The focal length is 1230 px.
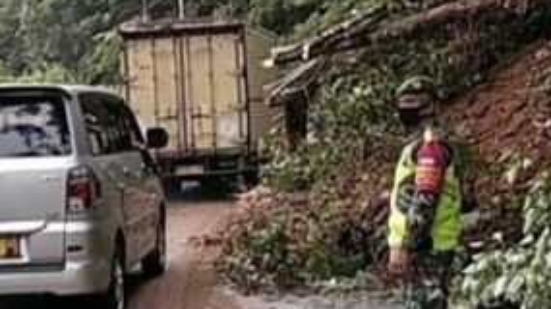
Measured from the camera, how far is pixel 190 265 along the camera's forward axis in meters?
12.9

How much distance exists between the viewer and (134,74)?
69.6 feet

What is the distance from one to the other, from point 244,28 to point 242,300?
11.3 meters

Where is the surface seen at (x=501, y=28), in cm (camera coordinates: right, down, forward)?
(259, -145, 1433)

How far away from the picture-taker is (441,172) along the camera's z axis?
256 inches

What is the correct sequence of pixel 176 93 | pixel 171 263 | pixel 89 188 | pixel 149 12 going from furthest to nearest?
1. pixel 149 12
2. pixel 176 93
3. pixel 171 263
4. pixel 89 188

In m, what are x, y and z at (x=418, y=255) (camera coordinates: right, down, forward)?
(0.76, 0.54, 6.53)

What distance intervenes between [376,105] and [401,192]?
7.87 meters

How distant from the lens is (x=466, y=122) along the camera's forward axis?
13189mm

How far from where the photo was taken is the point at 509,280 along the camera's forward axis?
9.54 m

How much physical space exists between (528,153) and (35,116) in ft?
15.6

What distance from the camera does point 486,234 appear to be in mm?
10559

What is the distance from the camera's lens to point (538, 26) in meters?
14.4

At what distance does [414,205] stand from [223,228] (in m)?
9.24

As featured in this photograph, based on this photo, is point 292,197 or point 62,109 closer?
point 62,109

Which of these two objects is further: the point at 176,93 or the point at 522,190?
the point at 176,93

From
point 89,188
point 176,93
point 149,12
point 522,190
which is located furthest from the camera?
point 149,12

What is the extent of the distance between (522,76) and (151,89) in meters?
9.05

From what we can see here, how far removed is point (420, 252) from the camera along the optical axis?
6.52 metres

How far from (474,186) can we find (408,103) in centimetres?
497

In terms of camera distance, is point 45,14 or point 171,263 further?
point 45,14

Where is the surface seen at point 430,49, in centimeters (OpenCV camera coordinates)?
(180, -122, 1450)

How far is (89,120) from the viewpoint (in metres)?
9.63
